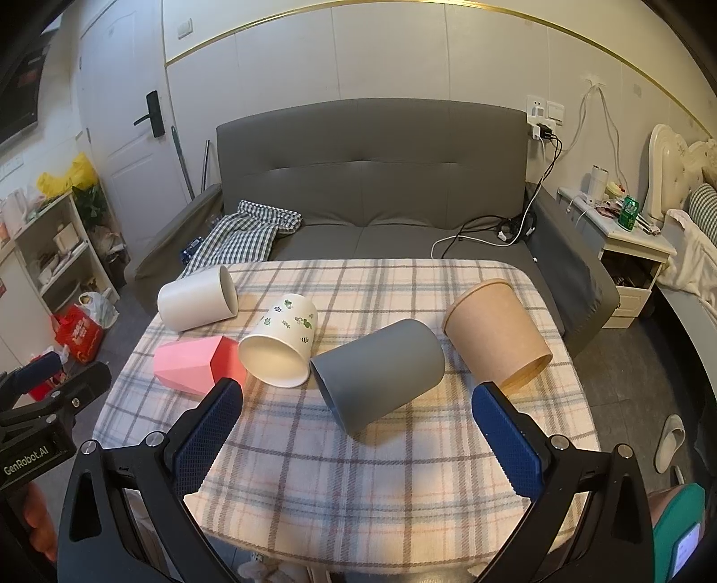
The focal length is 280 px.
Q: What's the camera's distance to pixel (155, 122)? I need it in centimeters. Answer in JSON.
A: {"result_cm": 84.8}
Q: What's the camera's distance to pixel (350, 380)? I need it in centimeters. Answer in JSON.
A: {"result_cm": 19.4}
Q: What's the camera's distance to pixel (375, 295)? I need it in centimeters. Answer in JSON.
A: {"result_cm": 36.4}
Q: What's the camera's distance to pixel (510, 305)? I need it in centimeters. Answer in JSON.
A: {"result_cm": 22.4}
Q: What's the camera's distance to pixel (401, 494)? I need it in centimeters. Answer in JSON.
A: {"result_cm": 18.0}
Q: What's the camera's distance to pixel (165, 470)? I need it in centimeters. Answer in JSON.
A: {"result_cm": 5.0}
